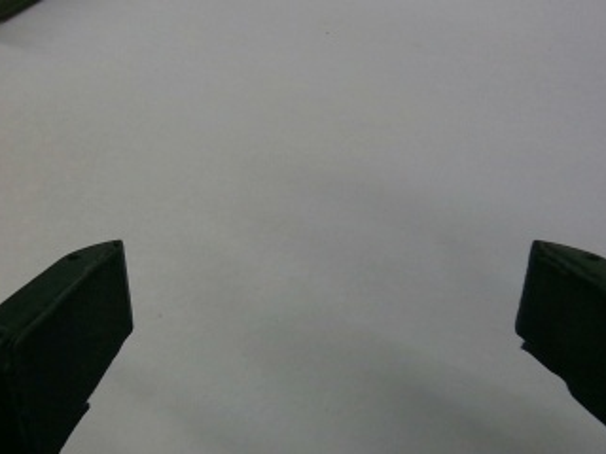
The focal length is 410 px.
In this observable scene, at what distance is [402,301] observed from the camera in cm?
14.1

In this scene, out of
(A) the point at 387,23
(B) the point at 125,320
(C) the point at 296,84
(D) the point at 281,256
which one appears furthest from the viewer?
(A) the point at 387,23

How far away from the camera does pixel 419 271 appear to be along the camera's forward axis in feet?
0.487

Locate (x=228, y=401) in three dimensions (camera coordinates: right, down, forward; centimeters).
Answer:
(-2.2, 5.2, 12.1)

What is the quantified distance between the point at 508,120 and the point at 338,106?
0.080 metres

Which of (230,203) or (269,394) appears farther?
(230,203)

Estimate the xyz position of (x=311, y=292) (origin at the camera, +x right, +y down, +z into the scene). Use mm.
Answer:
(3, 23, 143)

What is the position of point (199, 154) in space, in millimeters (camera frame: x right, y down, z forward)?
(-47, -33, 184)

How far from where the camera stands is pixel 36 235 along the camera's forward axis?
0.156m

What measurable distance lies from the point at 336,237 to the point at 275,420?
68 mm

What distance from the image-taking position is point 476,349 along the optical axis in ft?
0.433

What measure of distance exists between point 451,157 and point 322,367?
10.9cm

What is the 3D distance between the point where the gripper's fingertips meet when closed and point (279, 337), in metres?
0.038

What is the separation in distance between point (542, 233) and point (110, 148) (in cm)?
18.5

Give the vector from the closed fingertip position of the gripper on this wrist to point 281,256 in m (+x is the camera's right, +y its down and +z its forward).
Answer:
(-0.012, 0.004, 0.039)

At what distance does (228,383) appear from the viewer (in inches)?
4.90

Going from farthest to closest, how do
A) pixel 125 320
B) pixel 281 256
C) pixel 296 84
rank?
pixel 296 84 > pixel 281 256 > pixel 125 320

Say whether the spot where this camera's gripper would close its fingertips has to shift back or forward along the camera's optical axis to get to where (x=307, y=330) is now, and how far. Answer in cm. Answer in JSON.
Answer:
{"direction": "forward", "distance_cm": 2.3}

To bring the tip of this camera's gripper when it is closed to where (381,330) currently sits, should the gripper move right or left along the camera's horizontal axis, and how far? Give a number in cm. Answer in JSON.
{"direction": "right", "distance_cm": 2.2}

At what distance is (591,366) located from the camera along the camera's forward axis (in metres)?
0.075

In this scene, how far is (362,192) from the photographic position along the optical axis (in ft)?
0.559

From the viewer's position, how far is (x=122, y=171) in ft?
0.582

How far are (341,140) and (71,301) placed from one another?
0.472 ft

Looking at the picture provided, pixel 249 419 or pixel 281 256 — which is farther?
pixel 281 256

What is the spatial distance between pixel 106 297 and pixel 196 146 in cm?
12.0

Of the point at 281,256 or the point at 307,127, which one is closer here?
the point at 281,256

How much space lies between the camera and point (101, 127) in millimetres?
194
